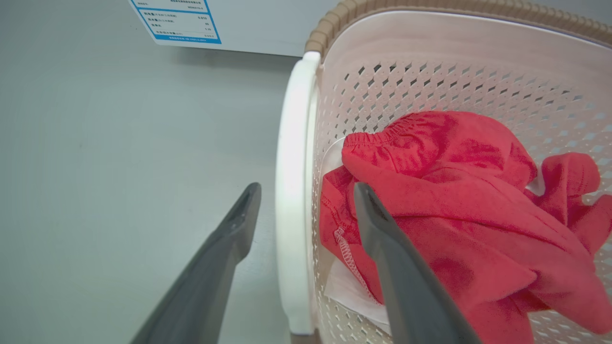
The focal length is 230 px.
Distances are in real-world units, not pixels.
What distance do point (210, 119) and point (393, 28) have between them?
20.2cm

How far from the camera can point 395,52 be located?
6.09 inches

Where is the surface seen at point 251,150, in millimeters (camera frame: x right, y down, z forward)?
(-61, -35, 254)

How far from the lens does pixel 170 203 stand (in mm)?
232

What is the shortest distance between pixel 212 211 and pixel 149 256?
0.229ft

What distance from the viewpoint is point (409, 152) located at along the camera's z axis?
17.7 cm

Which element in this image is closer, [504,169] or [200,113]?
[504,169]

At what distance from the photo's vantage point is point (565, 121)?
18.6cm

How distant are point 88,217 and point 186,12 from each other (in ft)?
0.711

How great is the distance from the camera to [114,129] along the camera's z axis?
242 mm

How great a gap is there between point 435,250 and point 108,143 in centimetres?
31.5

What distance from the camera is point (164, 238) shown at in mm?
223

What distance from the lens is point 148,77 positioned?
0.261m

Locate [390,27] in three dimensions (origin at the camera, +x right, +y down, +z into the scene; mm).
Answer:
(50, -94, 137)

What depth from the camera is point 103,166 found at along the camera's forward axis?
23.1 centimetres

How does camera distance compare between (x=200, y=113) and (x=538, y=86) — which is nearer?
(x=538, y=86)

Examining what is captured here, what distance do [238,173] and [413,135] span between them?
0.172 meters

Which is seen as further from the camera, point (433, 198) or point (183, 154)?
point (183, 154)

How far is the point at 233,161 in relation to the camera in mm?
249

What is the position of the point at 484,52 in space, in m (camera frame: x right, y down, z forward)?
(0.122, -0.090, 0.155)

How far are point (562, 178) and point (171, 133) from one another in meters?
0.354
